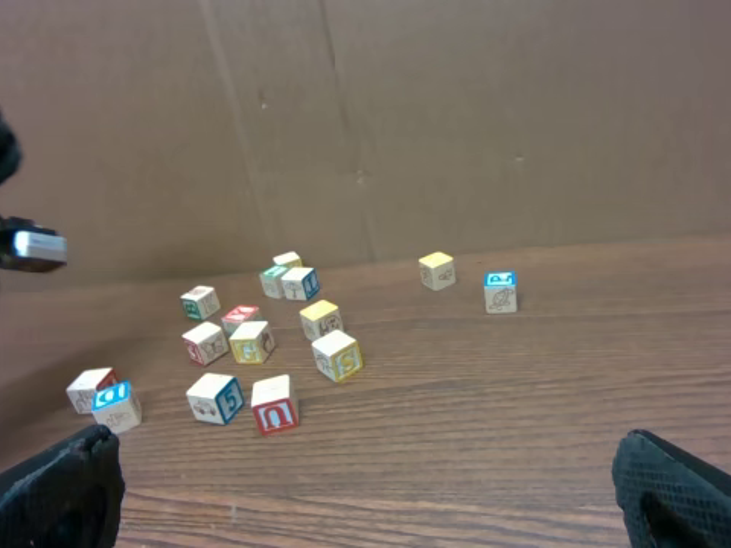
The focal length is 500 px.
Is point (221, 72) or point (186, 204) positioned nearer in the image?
point (221, 72)

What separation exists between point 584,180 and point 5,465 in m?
0.628

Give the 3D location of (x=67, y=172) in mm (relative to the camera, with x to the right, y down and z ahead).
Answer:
(-431, -147, 722)

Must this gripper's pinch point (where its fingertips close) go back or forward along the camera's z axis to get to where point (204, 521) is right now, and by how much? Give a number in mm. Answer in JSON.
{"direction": "forward", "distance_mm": 229}

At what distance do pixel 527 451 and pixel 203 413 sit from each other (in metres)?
0.257

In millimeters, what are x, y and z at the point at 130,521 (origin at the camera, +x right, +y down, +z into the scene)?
(-159, 167, 336)

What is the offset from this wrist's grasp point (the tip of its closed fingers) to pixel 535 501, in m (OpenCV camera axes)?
(0.098, 0.100, 0.193)

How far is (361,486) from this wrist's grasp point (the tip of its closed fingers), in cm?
25.2

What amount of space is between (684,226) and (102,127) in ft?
2.441

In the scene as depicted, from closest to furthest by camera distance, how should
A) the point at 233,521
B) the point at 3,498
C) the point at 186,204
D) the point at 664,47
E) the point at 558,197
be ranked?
the point at 3,498
the point at 233,521
the point at 664,47
the point at 558,197
the point at 186,204

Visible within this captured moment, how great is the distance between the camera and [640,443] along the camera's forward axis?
0.281 ft

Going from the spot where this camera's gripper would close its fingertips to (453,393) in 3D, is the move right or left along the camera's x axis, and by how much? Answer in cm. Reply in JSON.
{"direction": "right", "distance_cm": 6.7}

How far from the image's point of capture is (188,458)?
381mm

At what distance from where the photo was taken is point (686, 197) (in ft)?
1.773

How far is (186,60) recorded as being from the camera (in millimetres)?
598

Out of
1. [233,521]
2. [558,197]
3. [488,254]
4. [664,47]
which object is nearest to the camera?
[233,521]

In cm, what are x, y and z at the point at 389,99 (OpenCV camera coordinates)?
(2.8, -20.0, 56.5)

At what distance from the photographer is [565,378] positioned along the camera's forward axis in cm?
37.8

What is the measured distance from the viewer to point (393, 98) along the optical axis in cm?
56.3

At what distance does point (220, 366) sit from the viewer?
495 mm

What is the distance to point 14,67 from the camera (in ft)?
2.171

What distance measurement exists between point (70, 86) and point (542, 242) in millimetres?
642

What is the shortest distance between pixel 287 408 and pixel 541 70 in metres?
0.425

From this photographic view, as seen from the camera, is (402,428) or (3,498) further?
(402,428)

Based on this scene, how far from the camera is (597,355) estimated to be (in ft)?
1.298

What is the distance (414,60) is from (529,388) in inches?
14.55

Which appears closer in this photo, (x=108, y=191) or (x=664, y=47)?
(x=664, y=47)
